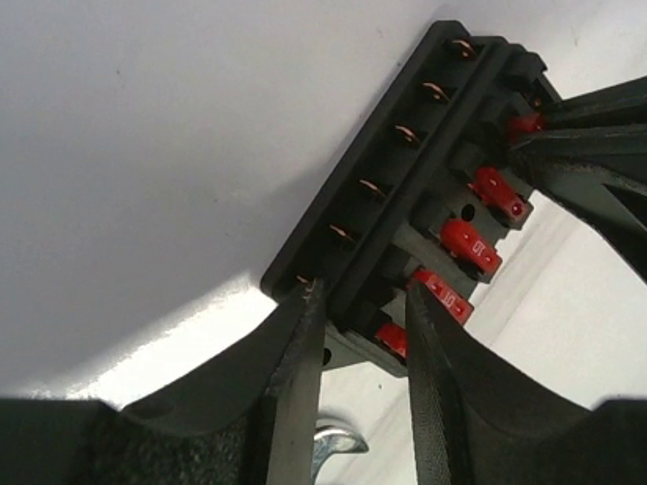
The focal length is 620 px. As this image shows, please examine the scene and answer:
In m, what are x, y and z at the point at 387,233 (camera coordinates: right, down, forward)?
(0.016, -0.002, 0.150)

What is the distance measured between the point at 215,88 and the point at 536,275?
0.448 ft

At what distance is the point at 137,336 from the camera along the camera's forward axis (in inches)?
5.99

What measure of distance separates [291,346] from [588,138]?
77 millimetres

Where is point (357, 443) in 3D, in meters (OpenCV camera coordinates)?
(0.010, 0.060, 0.188)

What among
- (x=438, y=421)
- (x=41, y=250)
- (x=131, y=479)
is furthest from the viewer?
(x=41, y=250)

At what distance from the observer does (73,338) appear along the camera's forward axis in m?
0.145

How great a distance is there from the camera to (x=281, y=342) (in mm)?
104

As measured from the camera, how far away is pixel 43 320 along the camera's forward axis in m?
0.141

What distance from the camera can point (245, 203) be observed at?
0.158 m

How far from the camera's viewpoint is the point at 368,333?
0.149 meters

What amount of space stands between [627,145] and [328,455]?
0.121 m

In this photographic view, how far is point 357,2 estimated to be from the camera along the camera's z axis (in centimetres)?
15.9

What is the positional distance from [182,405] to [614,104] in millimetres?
106

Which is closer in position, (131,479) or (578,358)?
(131,479)

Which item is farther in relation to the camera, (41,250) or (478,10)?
(478,10)

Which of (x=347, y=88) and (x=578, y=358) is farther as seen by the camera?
(x=578, y=358)

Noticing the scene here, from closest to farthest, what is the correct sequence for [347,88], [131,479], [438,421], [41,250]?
1. [131,479]
2. [438,421]
3. [41,250]
4. [347,88]

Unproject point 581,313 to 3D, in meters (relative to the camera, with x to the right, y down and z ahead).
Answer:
(0.104, 0.028, 0.242)

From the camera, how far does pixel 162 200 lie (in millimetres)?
147

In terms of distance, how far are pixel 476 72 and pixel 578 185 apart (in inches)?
1.72

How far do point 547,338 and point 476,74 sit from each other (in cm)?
12.2

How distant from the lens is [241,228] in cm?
15.9
